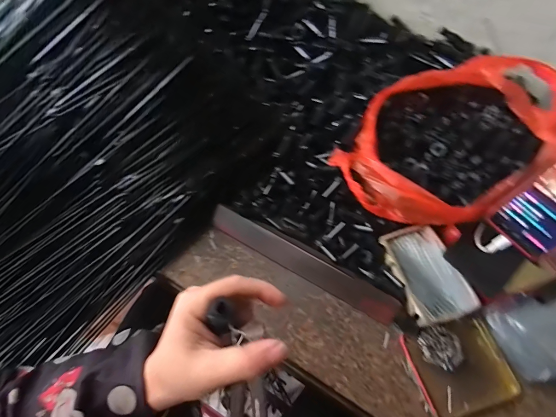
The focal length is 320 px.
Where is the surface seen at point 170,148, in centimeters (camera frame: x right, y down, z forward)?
(-16.2, -8.9, 47.1)

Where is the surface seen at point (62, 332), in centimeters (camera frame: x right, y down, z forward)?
(-26.4, 15.2, 37.6)

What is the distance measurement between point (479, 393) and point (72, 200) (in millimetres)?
578

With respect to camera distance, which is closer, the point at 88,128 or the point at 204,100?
the point at 88,128

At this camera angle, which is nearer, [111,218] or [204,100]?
[111,218]

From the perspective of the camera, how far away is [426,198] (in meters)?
0.443

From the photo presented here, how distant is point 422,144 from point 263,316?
1.120 feet

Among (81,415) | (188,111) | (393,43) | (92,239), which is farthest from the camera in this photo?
(393,43)

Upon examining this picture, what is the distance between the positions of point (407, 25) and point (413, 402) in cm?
67.7

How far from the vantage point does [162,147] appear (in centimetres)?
46.7

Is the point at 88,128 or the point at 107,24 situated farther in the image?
the point at 107,24

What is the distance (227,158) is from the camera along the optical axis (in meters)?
0.485

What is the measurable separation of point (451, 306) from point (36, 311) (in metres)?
0.530

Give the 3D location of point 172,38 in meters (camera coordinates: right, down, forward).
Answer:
(-0.163, -0.260, 0.484)

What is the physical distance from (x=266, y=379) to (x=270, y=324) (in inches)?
29.96

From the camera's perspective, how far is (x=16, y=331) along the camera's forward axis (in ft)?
1.197

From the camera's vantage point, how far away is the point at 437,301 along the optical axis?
0.454m

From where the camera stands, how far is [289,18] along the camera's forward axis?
0.664 metres

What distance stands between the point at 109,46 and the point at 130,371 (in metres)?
0.457

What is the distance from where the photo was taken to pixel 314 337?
1.393ft

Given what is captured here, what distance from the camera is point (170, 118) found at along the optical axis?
0.474 metres

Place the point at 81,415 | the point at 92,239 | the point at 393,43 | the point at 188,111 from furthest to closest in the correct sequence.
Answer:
1. the point at 393,43
2. the point at 188,111
3. the point at 92,239
4. the point at 81,415

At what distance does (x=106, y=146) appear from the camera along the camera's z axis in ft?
1.450
